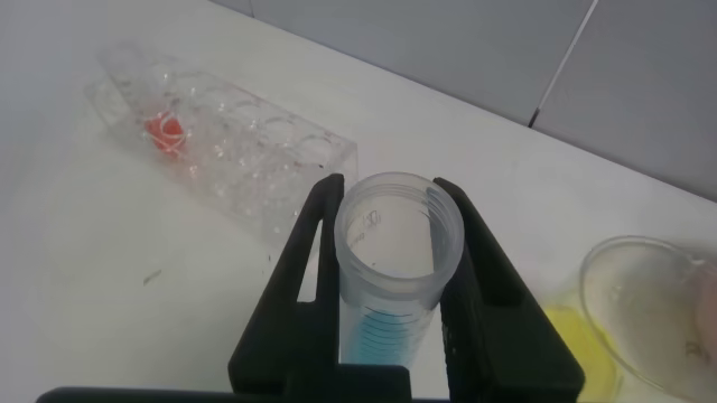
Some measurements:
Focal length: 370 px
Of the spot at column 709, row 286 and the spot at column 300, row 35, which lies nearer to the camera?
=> the spot at column 709, row 286
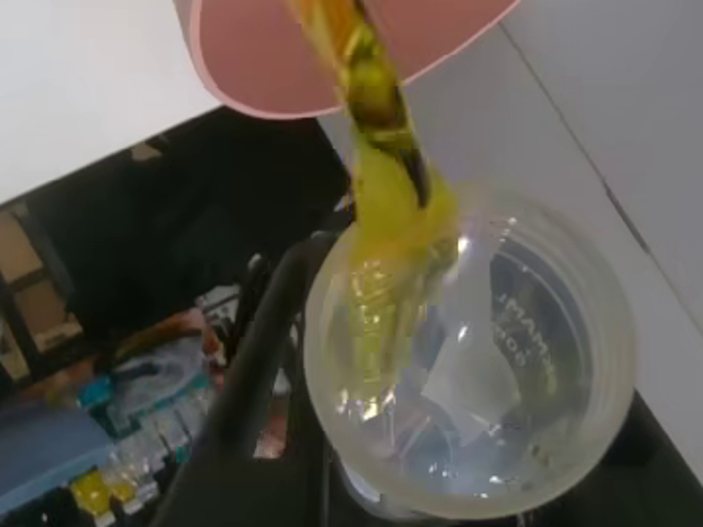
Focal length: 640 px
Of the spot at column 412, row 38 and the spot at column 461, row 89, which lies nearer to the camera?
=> the spot at column 412, row 38
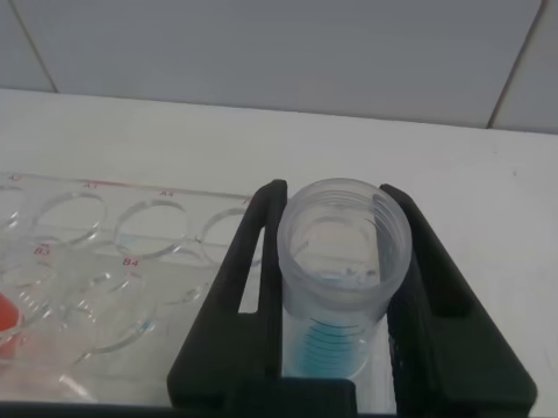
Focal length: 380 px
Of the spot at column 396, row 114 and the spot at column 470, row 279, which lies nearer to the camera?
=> the spot at column 470, row 279
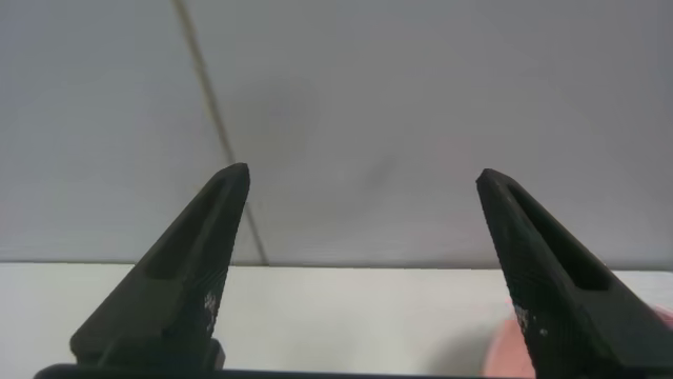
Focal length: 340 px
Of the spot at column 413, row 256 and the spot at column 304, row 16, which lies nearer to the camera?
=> the spot at column 304, row 16
